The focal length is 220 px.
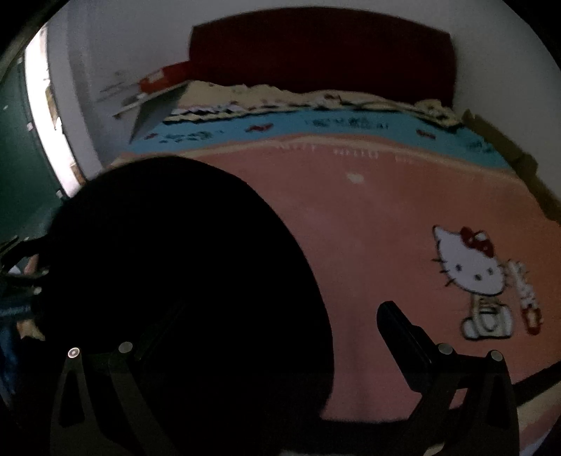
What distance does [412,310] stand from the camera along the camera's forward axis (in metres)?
0.214

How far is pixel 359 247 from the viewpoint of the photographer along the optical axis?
284 millimetres

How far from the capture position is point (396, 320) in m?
0.091

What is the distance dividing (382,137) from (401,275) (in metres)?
0.465

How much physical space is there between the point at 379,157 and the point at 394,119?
337 millimetres

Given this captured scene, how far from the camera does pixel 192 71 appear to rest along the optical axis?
0.879 m

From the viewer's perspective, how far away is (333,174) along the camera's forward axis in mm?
405

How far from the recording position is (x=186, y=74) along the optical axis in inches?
35.39

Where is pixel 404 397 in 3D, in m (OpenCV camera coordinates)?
(0.119, 0.158, 0.148)

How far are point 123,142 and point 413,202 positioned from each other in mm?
1359

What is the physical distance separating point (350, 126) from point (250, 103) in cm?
48.8

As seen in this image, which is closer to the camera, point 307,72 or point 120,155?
point 120,155

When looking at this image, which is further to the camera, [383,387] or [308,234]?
[308,234]

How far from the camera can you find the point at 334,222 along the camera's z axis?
1.049ft

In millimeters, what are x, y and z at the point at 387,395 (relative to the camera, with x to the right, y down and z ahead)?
(100, 153, 154)

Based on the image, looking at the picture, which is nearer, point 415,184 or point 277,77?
point 415,184

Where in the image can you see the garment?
(182, 281)

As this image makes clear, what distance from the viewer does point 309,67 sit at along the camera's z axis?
81.2cm
